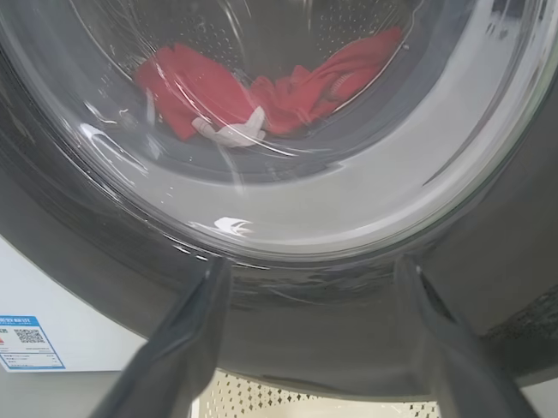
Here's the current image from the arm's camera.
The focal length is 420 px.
**Question:** How far is the point at (423, 60) from where the picture was taken?
**Answer:** 317 mm

**Question:** From the point at (423, 60), how far is the point at (256, 166)?
**Answer:** 168 mm

**Question:** Is the point at (203, 166) farther from the camera than the point at (72, 45), or is it the other way around?
**Answer:** The point at (203, 166)

**Question:** quick q: the point at (256, 166) under 200 mm from the cam?
**Answer:** No

**Question:** Judging by depth only, is the point at (82, 326) nearer to the viewer than the point at (297, 175)?
**Answer:** No

